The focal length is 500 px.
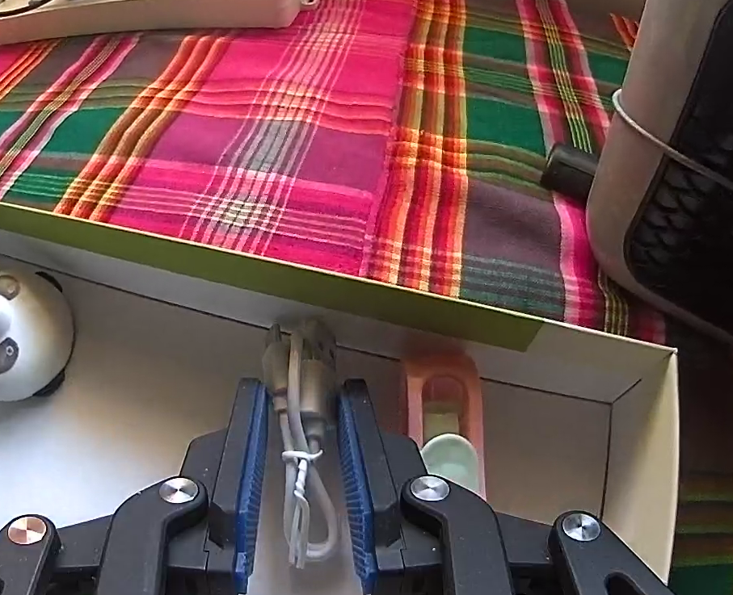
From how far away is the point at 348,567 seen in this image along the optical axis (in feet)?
0.363

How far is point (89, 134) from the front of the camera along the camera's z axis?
7.71 inches

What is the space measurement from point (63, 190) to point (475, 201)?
0.545 ft

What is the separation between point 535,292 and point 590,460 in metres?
0.058

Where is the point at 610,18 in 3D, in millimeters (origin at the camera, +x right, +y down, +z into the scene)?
(185, -195, 288)

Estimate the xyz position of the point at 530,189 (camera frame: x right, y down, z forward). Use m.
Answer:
(0.065, -0.041, 0.185)

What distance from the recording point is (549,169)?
185 mm

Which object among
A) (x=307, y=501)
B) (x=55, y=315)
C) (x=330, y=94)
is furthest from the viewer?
(x=330, y=94)

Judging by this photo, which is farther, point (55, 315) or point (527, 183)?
point (527, 183)

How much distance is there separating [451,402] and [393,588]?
2.03 inches

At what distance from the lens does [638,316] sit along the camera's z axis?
15.3 centimetres

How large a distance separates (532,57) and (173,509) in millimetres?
269

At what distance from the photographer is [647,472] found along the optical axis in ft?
0.328

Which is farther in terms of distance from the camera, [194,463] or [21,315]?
[21,315]

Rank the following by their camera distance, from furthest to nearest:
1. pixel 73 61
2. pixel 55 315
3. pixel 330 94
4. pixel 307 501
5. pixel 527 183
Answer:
pixel 73 61 → pixel 330 94 → pixel 527 183 → pixel 55 315 → pixel 307 501

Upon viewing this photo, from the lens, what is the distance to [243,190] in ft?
0.582

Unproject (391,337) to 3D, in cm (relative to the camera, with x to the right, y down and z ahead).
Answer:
(0.7, 1.0, 12.8)

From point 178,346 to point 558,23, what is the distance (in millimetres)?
297

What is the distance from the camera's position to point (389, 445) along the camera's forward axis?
96mm

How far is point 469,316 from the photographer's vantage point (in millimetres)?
114

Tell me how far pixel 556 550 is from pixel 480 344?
0.059m

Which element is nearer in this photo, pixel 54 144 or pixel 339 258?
pixel 339 258

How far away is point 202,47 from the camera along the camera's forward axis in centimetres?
23.7
